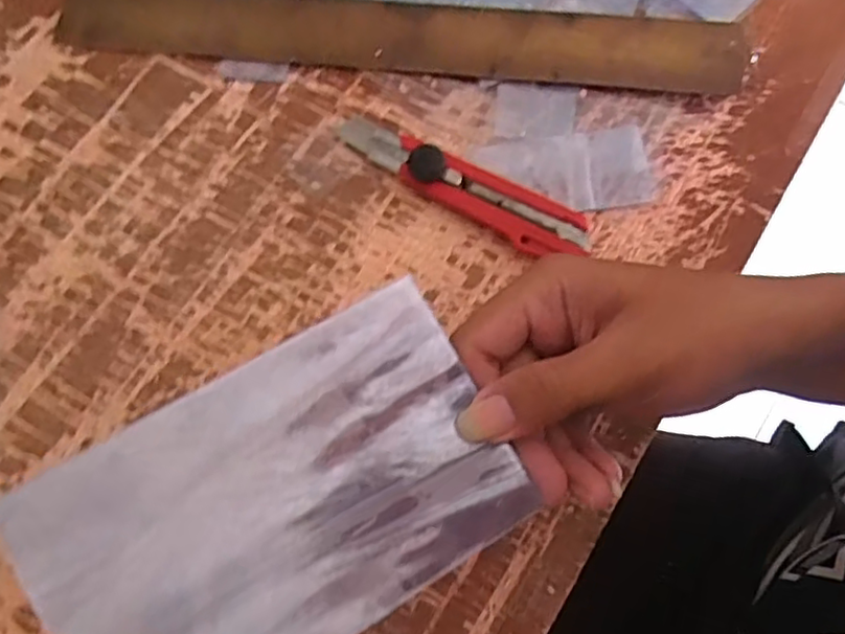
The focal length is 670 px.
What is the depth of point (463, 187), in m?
0.37
